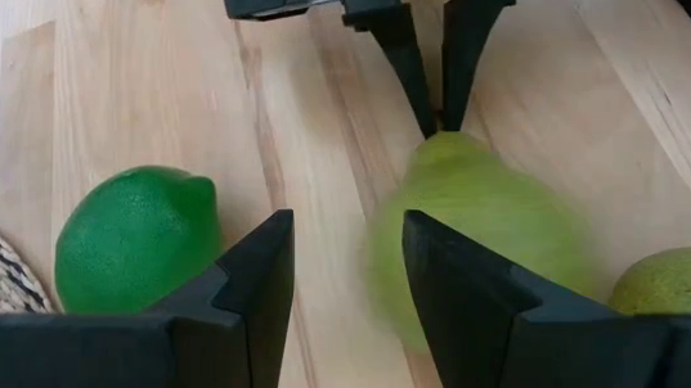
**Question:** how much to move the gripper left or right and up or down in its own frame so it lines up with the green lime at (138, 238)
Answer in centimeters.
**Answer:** Left by 8.1 centimeters, down by 3.4 centimeters.

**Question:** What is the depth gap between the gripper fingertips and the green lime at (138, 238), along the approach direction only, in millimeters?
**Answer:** 55 millimeters.

